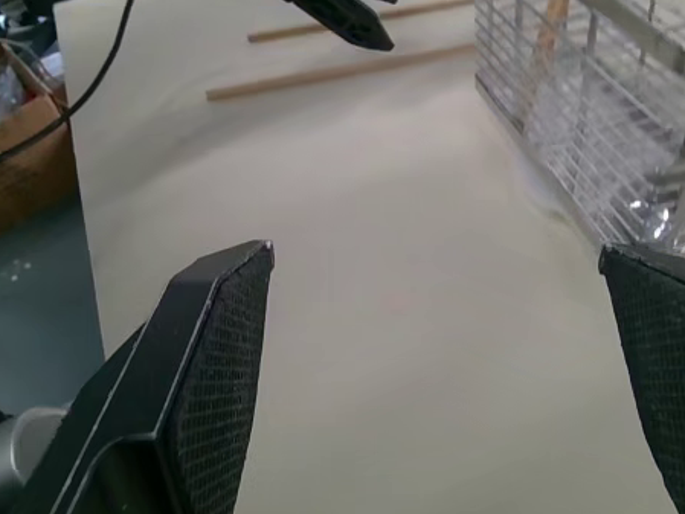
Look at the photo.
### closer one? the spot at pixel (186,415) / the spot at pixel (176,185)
The spot at pixel (186,415).

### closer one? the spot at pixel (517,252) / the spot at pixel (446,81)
The spot at pixel (517,252).

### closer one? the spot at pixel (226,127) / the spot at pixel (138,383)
The spot at pixel (138,383).

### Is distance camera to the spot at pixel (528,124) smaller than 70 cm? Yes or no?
Yes.

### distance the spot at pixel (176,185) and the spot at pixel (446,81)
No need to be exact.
21 cm.

